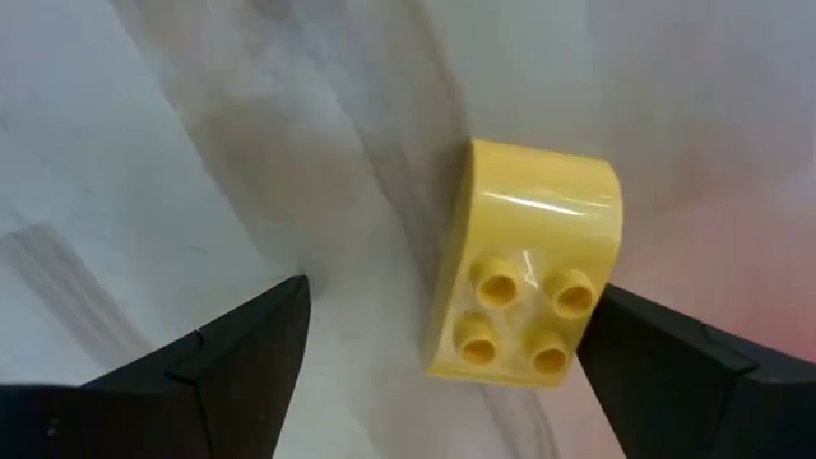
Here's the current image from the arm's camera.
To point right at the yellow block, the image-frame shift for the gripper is up.
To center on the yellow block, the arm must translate right.
